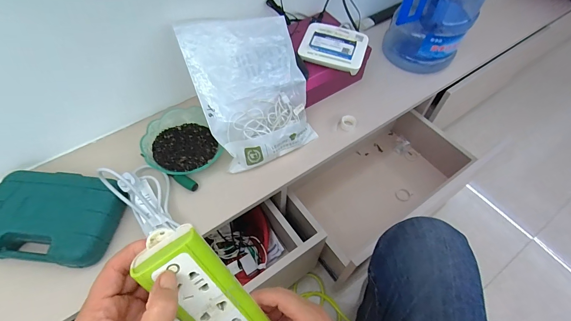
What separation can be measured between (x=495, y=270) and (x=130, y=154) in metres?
1.123

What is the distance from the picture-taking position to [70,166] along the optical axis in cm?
62.1

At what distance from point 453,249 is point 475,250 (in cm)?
74.0

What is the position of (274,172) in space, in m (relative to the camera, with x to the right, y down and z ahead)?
(-0.025, 0.027, 0.698)

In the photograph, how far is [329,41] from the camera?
73.7cm

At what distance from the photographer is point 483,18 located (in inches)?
79.27

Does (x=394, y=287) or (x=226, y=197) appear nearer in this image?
(x=394, y=287)

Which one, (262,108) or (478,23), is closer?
(262,108)

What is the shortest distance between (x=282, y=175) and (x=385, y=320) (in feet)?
1.180

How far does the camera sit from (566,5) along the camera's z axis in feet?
4.662

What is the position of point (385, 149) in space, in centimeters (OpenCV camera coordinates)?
(35.2, -3.8, 106.3)

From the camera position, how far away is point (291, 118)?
2.162 ft

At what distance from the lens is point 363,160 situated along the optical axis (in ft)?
3.396

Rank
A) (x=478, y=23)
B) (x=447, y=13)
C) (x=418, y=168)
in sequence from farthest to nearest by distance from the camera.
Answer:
(x=478, y=23) > (x=418, y=168) > (x=447, y=13)

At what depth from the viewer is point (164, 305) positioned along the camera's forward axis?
0.197 m

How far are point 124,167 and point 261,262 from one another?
1.330ft

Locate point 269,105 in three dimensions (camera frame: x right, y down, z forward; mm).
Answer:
(-36, -121, 659)

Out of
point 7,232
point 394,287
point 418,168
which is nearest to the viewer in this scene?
point 394,287

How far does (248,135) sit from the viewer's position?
641 mm

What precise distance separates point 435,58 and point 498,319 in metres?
0.765

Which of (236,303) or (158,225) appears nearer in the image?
(236,303)

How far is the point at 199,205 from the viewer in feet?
2.066

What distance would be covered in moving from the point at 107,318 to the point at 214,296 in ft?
0.250
